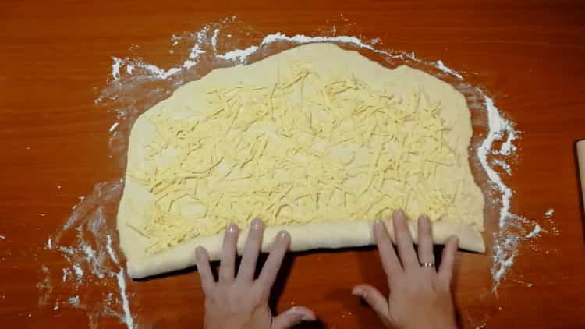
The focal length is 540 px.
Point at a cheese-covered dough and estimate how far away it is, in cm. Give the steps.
Pixel: (296, 156)
Endpoints: (127, 178), (470, 134)
Size in the image = sqrt((470 - 127)**2 + (178 - 134)**2) = 346 px
Actual size ~ 43.0 cm
Distance = focal length * actual size / size in the image = 540 * 43.0 / 346 = 67.1 cm
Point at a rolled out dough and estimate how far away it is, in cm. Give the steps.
Pixel: (310, 231)
Endpoints: (126, 187), (469, 137)
Size in the image = sqrt((469 - 126)**2 + (187 - 137)**2) = 347 px
Actual size ~ 43.9 cm
Distance = focal length * actual size / size in the image = 540 * 43.9 / 347 = 68.3 cm
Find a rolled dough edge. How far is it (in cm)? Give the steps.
Pixel: (298, 242)
Endpoints: (126, 264), (473, 227)
Size in the image = sqrt((473 - 126)**2 + (264 - 227)**2) = 349 px
Actual size ~ 42.1 cm
Distance = focal length * actual size / size in the image = 540 * 42.1 / 349 = 65.1 cm
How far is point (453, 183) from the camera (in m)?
0.686
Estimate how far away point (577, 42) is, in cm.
76.4
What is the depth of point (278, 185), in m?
0.662
